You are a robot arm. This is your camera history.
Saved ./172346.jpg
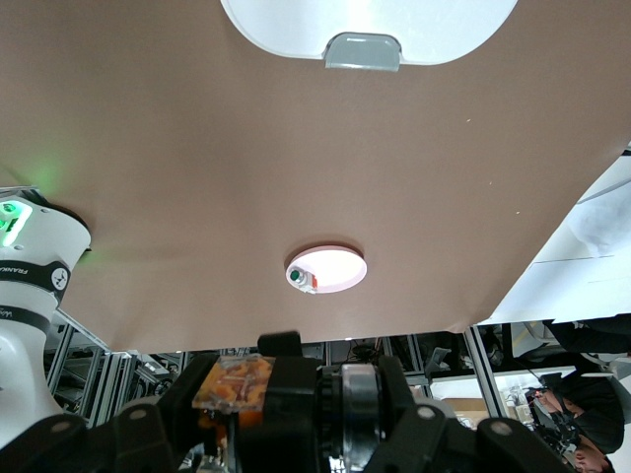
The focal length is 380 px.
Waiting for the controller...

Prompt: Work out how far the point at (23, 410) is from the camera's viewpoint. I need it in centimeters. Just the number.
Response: 52.7

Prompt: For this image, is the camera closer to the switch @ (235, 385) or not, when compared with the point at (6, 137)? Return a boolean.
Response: True

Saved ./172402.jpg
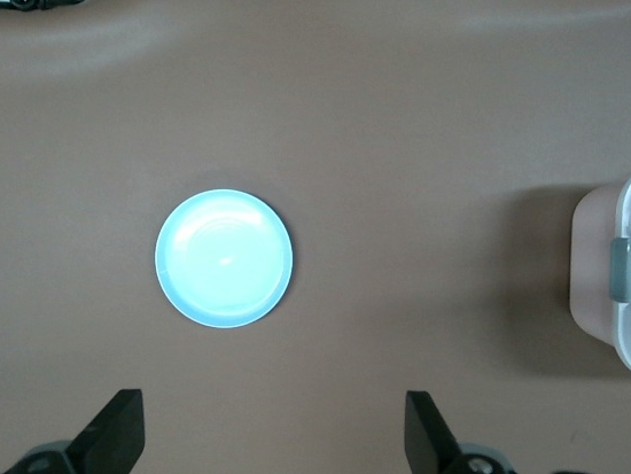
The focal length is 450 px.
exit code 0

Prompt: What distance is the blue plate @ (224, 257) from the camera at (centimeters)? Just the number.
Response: 60.1

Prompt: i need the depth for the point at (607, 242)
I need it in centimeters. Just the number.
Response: 49.3

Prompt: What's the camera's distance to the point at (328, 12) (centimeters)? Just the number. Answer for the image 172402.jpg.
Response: 60.1

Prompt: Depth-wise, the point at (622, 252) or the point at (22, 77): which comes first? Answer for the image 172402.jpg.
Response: point at (622, 252)

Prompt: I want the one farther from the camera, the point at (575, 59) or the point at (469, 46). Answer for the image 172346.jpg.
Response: point at (575, 59)

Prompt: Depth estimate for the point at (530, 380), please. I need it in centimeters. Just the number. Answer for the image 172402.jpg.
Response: 60.0

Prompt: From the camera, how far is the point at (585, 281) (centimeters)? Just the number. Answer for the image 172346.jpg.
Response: 104.3

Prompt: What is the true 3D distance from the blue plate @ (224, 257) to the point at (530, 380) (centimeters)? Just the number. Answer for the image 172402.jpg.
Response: 44.6

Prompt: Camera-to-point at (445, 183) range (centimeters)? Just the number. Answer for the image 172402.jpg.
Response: 60.0

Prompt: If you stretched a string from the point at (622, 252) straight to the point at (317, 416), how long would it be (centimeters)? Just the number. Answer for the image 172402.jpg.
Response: 41.3

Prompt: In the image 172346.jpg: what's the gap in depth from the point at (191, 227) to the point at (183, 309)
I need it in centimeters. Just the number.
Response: 25.9

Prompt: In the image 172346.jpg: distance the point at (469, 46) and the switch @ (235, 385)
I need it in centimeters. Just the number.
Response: 32.5

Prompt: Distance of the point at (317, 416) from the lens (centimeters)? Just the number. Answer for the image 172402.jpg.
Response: 60.7

